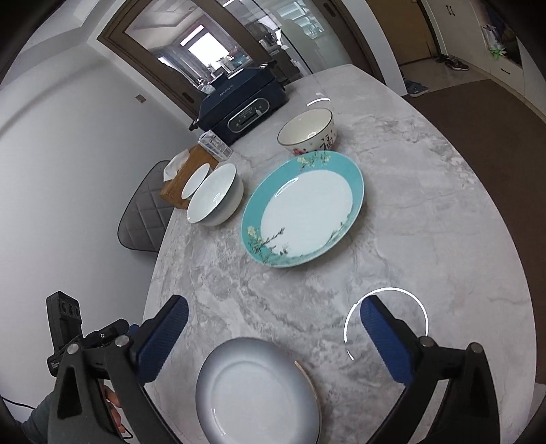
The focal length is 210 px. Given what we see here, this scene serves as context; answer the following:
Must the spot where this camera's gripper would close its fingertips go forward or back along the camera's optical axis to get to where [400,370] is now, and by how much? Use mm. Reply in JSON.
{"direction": "back", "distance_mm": 69}

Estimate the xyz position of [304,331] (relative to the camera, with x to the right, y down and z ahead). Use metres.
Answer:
(0.037, 0.114, 0.234)

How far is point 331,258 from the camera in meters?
0.263

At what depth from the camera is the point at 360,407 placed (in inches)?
5.83

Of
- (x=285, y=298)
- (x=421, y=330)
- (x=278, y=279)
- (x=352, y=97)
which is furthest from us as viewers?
(x=352, y=97)

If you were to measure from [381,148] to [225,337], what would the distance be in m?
0.400

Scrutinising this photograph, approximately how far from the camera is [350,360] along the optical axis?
0.185 m

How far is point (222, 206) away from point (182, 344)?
287 mm

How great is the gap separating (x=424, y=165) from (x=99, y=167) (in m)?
1.372

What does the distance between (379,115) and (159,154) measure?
1.443 m

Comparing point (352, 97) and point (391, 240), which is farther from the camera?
point (352, 97)

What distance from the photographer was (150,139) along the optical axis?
4.009 ft

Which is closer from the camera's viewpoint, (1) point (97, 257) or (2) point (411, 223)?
(2) point (411, 223)

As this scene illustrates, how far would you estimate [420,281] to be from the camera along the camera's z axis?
18.0cm

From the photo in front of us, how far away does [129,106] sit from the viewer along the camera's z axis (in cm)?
106.6

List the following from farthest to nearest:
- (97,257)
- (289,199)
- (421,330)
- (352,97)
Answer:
1. (97,257)
2. (352,97)
3. (289,199)
4. (421,330)

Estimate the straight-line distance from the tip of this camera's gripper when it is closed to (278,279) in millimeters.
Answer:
168

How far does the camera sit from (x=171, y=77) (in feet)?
4.059

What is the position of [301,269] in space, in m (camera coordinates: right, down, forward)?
(0.038, 0.044, 0.281)

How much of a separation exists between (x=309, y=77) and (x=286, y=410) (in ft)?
3.192

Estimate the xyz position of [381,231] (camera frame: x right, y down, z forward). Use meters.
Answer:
(0.134, -0.007, 0.237)

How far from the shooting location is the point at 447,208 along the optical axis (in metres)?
0.191

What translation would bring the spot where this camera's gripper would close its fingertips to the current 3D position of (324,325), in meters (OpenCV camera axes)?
(0.058, 0.066, 0.094)

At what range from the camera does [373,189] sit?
0.889 feet

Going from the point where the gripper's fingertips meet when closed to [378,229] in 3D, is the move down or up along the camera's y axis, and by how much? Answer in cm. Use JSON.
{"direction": "up", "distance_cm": 4.6}

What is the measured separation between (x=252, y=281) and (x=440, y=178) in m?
0.319

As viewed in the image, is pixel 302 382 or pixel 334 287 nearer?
pixel 302 382
